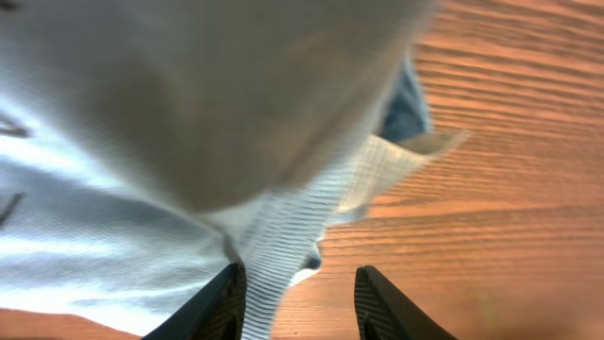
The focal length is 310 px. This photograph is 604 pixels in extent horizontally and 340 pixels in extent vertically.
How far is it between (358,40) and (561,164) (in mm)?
119

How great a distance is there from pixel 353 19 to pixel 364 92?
0.03 meters

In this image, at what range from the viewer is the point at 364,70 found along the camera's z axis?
10.6cm

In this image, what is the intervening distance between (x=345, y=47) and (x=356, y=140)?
3.4 cm

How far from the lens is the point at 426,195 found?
6.01 inches

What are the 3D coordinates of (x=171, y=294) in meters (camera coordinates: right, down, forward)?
(-0.073, 0.071, 0.173)

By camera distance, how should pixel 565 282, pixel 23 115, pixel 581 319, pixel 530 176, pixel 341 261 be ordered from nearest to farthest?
pixel 23 115
pixel 530 176
pixel 341 261
pixel 565 282
pixel 581 319

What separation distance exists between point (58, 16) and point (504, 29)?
0.14m

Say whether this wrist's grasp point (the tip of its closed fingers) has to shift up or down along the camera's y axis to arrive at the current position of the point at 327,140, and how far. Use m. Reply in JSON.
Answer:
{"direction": "up", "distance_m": 0.046}

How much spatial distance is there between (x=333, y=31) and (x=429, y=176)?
83 millimetres

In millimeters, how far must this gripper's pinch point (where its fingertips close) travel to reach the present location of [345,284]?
126

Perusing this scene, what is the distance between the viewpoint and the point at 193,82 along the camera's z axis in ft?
0.34

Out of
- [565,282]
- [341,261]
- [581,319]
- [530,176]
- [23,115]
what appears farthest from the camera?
[581,319]

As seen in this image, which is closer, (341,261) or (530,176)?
(530,176)

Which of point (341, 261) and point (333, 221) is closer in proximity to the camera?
point (333, 221)

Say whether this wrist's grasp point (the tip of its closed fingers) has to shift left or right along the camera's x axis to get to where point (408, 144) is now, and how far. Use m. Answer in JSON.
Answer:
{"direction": "right", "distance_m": 0.045}

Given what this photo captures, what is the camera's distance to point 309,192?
128 millimetres

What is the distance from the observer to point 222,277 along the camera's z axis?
0.08 meters

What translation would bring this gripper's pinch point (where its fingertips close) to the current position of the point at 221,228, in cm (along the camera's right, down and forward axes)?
(-3.6, -0.7, 4.6)

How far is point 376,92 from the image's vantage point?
11.0 cm

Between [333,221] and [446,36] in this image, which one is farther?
[333,221]

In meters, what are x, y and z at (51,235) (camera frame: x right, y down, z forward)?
(-0.114, 0.031, 0.139)

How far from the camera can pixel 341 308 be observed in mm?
231

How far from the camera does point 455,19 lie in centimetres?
10.0

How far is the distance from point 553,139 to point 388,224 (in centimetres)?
8.3

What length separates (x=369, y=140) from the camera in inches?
4.68

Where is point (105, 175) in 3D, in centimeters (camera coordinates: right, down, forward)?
(-7.6, 0.3, 11.9)
